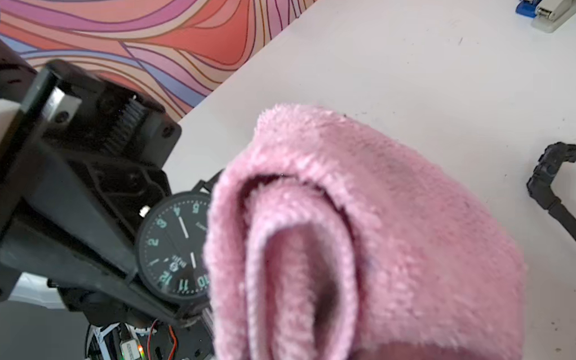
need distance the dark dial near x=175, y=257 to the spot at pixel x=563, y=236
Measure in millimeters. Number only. 392
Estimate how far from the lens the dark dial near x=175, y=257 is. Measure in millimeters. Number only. 155
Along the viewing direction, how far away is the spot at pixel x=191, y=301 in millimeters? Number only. 154
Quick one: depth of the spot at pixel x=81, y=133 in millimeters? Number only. 186
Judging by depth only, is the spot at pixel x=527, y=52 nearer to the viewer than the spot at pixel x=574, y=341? No
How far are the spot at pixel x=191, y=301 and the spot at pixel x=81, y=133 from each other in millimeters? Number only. 93
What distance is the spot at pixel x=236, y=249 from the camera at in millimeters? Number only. 81
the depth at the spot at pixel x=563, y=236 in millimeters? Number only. 372
